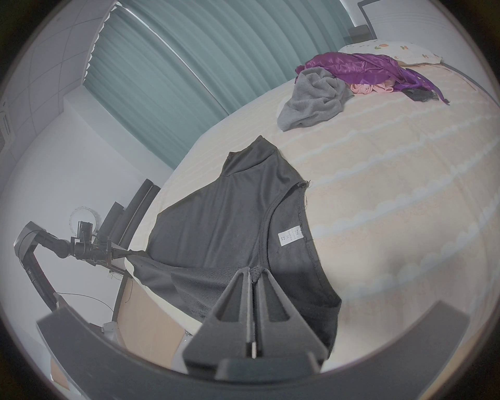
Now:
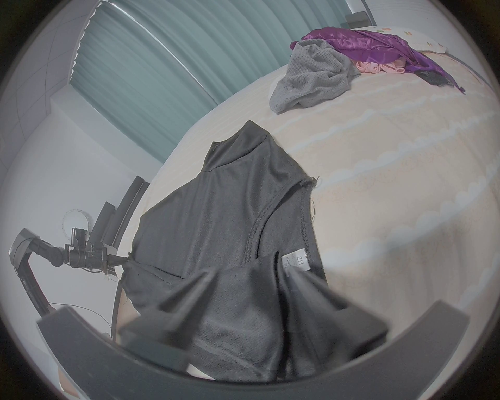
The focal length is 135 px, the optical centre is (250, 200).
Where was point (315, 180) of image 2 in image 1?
[308, 182]
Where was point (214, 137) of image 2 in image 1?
[229, 147]
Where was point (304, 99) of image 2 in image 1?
[305, 120]
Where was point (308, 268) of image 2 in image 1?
[302, 236]
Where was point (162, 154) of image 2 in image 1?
[172, 159]
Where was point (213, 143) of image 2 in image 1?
[230, 153]
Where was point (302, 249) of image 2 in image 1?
[298, 226]
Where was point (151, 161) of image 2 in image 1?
[161, 165]
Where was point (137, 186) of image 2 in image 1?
[146, 188]
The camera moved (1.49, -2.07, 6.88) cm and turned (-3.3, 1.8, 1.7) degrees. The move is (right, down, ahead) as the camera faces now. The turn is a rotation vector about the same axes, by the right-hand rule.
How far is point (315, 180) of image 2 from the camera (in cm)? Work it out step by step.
Match in image 1: (308, 182)
Lens distortion: small
Without the rotation = (308, 182) rotated by (3.3, -1.8, -1.7) degrees = (303, 173)
Disparity in x = 303 - 315 = -12 px
Pixels from centre = 303 - 250 = 53 px
Depth = (focal length * move right - pixels from centre * move ahead) / disparity = (135 * 1.49 - 53 * 6.88) / (-12) = (201.15 - 364.64) / (-12) = -163.49 / (-12) = 13.6 cm
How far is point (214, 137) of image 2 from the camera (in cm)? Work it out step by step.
Match in image 1: (229, 147)
Lens distortion: small
Without the rotation = (229, 147) rotated by (3.3, -1.8, -1.7) degrees = (222, 138)
Disparity in x = 222 - 214 = 8 px, too small to triangulate
Depth by eye ~ 44.2 cm
